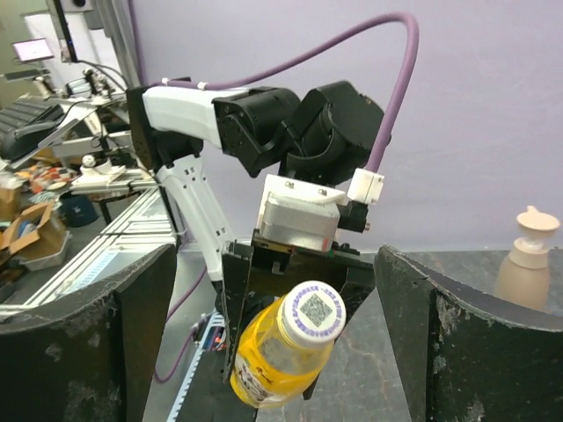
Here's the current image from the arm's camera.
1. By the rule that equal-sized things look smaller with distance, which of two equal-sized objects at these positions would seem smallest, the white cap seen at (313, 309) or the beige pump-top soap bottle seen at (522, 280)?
The beige pump-top soap bottle.
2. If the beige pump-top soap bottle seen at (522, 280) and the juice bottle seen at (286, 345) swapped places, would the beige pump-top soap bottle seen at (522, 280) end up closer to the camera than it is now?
Yes.
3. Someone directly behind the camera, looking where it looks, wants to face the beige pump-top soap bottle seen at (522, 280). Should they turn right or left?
Right.
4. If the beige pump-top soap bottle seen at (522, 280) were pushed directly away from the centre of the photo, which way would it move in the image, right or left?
Right.
